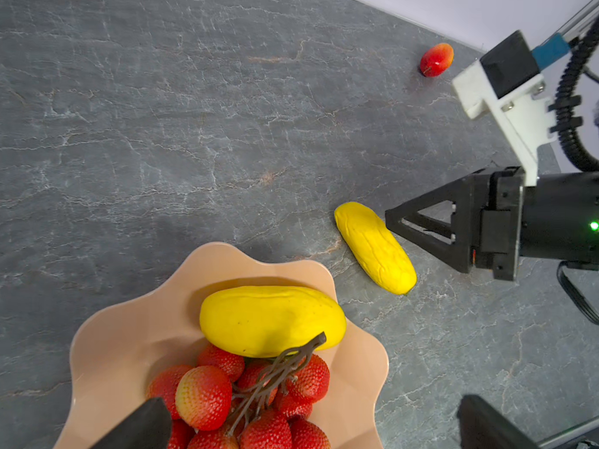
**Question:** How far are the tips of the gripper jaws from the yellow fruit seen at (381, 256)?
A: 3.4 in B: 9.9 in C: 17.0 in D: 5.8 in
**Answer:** B: 9.9 in

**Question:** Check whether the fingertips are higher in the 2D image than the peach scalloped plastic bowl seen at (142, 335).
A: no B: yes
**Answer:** A: no

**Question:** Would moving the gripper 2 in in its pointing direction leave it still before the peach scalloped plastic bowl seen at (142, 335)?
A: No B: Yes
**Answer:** B: Yes

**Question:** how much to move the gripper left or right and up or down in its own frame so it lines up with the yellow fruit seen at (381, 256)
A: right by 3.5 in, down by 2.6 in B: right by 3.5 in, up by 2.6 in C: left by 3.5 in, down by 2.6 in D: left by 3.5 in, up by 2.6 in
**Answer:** A: right by 3.5 in, down by 2.6 in

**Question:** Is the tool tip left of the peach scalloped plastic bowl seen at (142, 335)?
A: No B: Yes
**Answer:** A: No

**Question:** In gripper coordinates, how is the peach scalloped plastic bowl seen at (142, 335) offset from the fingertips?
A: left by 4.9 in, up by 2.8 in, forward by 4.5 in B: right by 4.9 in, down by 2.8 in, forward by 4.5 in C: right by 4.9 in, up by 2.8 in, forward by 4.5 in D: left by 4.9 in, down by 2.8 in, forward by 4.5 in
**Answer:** D: left by 4.9 in, down by 2.8 in, forward by 4.5 in

